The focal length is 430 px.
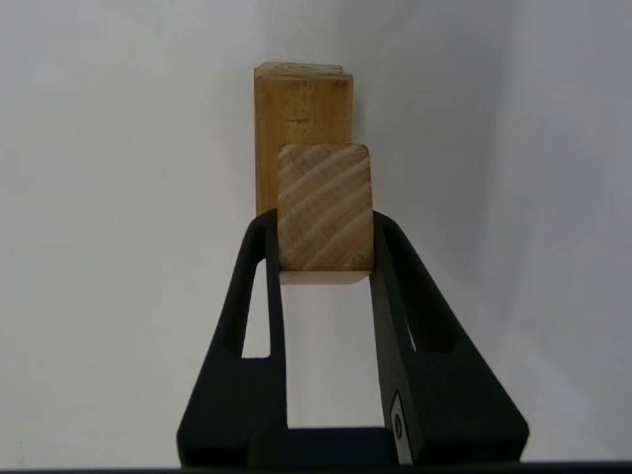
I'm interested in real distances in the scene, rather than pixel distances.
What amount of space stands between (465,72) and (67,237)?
193mm

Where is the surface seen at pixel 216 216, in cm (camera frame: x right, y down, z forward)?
(-4.6, -1.0, 19.3)

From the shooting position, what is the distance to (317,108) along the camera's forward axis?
0.415ft

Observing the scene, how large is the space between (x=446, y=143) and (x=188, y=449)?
149 millimetres

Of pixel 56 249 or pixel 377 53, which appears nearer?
pixel 377 53

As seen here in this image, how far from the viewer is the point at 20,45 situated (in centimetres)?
16.3

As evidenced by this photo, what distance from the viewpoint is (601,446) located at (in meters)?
0.249

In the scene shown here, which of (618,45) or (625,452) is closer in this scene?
(618,45)

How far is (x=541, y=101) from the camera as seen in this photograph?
0.165 m

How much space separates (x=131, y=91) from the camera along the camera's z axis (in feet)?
0.556

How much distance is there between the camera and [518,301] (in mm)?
207

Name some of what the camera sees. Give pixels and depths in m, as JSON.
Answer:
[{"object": "smooth stacked blocks", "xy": [301, 112], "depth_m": 0.127}, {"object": "striped-grain triangular wooden block", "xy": [325, 207], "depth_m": 0.110}]

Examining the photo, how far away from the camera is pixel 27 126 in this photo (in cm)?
17.8

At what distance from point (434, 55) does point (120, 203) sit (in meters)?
0.148

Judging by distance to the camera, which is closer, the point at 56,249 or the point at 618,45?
the point at 618,45

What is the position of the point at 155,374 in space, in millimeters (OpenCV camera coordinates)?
(-94, 81, 243)

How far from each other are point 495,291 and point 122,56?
19.2cm

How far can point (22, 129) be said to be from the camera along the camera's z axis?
0.586ft
